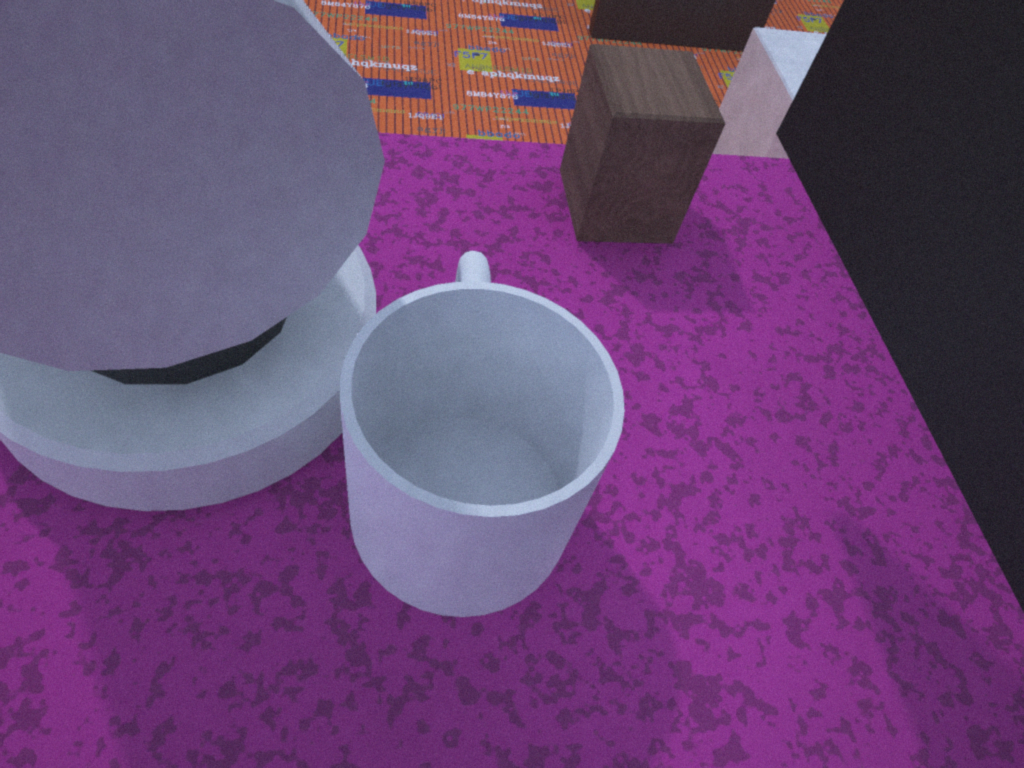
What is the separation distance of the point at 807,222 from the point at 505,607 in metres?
0.271

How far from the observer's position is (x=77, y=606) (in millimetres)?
222

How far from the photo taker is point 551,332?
22.6cm

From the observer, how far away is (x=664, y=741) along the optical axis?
0.224m

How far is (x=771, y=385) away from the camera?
31.6 cm

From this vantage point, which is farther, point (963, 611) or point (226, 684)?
point (963, 611)

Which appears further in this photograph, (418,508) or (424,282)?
(424,282)

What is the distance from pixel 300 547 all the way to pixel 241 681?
0.146 ft

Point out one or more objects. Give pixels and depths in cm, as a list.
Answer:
- block [637,143]: 30.7 cm

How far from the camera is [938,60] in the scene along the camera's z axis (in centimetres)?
16.0

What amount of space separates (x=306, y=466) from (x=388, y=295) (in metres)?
0.089

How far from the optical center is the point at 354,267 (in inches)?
10.78

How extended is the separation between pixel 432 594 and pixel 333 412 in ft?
0.238

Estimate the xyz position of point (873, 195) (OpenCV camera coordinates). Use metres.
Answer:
(0.091, -0.048, 0.182)

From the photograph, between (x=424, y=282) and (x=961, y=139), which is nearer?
(x=961, y=139)

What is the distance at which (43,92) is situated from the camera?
0.130 m

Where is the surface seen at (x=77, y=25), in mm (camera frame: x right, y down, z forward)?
(-75, -62, 125)

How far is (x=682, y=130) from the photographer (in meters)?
0.304
